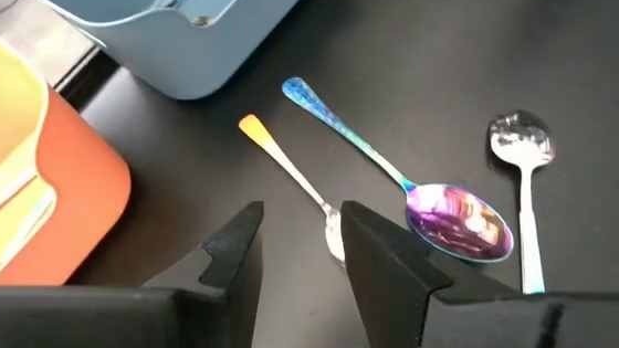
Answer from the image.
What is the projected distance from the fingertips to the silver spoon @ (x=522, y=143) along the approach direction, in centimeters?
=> 13.1 cm
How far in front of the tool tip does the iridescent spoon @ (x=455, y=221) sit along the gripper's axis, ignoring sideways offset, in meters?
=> 0.087 m
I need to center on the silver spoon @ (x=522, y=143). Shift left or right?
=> right
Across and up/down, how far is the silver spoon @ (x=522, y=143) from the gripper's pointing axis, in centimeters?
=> right 16.0 cm, down 2.0 cm
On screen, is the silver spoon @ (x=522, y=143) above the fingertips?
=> yes
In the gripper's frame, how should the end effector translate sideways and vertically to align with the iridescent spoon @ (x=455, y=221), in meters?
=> right 0.100 m, down 0.055 m
